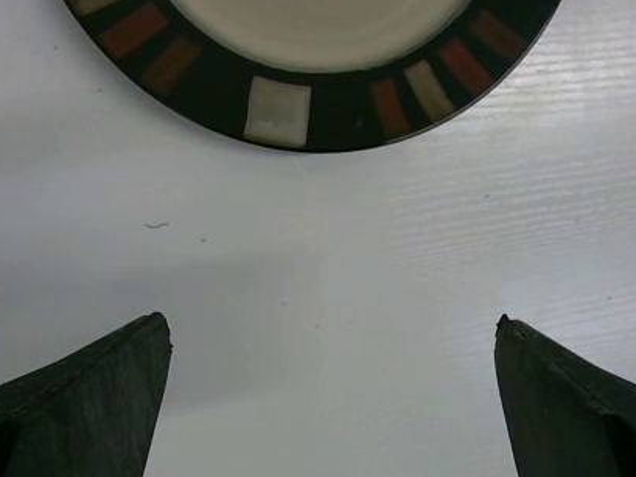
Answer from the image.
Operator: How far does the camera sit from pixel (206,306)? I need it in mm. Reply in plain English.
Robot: The distance between the lens and pixel (206,306) is 288 millimetres.
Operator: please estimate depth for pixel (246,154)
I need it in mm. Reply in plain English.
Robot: From where the picture was taken, pixel (246,154) is about 277 millimetres away.
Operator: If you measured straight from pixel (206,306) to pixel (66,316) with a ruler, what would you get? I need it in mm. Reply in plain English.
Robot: Measured point to point, pixel (206,306) and pixel (66,316) are 62 millimetres apart.
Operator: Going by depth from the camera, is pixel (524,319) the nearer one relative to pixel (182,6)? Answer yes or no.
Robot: No.
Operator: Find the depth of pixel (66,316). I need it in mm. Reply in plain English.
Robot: In this image, the depth of pixel (66,316) is roughly 283 millimetres.
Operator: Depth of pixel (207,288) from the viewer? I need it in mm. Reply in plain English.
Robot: Relative to the camera, pixel (207,288) sits at a depth of 287 millimetres.
